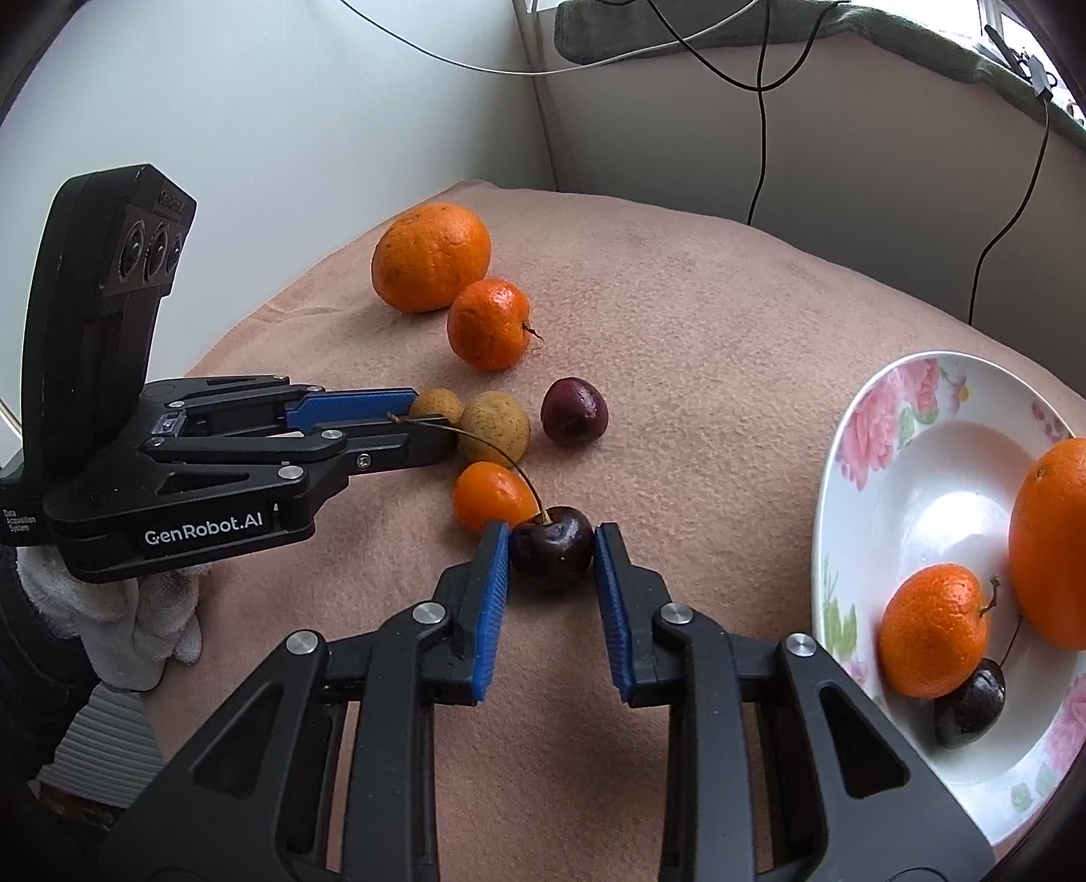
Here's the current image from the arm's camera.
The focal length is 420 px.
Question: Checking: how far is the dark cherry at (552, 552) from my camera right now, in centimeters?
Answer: Approximately 11.1 cm.

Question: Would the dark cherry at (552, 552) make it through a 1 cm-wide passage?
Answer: nope

